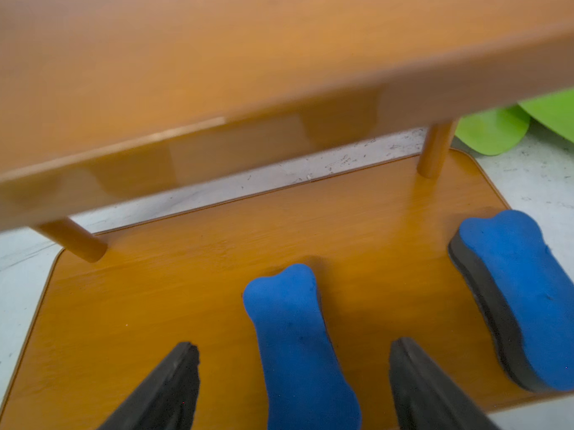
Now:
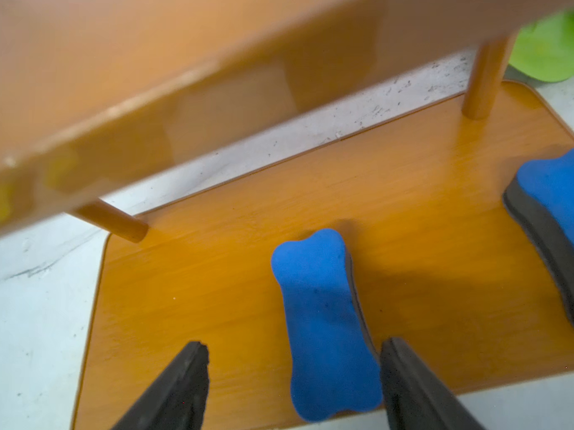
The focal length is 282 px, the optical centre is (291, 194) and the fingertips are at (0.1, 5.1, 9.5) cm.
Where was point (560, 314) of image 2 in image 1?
[491, 356]
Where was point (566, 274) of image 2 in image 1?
[496, 319]
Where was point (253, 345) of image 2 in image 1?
[209, 379]
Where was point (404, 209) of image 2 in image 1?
[364, 251]
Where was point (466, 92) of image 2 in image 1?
[420, 153]
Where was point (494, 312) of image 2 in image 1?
[438, 351]
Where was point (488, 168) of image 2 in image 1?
[437, 221]
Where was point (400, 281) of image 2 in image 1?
[359, 318]
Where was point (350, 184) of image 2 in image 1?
[318, 223]
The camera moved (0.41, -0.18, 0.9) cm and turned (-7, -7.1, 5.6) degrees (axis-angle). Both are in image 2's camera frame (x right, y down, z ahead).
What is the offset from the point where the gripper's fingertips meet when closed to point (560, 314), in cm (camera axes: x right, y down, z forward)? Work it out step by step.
Match in image 1: (491, 356)
Lens distortion: small
With the camera's turn undone = (491, 356) rotated by (7, 7.1, -5.6) degrees = (549, 305)
Shift in x = 549 - 560 = -11 px
Pixels from centre = 549 - 291 = 258 px
Depth = (focal length * move right - pixels from centre * move ahead) / shift = (282 * 0.41 - 258 * 0.9) / (-11) = (115.62 - 232.2) / (-11) = -116.58 / (-11) = 10.6 cm
Right of the camera: about 10.2 cm
Down from the camera: about 4.2 cm
Offset = (right, down, depth) - fingertips = (10.2, 4.2, 10.6) - (0.1, 5.1, 9.5) = (10.1, -0.9, 1.1) cm
Would closing now pinch that exact spot? no
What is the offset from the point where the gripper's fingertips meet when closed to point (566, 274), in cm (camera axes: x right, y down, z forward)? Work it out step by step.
Match in image 1: (496, 319)
Lens distortion: small
With the camera's turn undone = (496, 319) rotated by (7, 7.1, -5.6) degrees = (555, 267)
Shift in x = 555 - 566 = -11 px
Pixels from centre = 555 - 291 = 264 px
Depth = (focal length * move right - pixels from centre * move ahead) / shift = (282 * 0.41 - 264 * 0.9) / (-11) = (115.62 - 237.6) / (-11) = -121.98 / (-11) = 11.1 cm
Right of the camera: about 10.9 cm
Down from the camera: about 2.9 cm
Offset = (right, down, depth) - fingertips = (10.9, 2.9, 11.1) - (0.1, 5.1, 9.5) = (10.8, -2.2, 1.6) cm
Would closing now pinch that exact spot? no
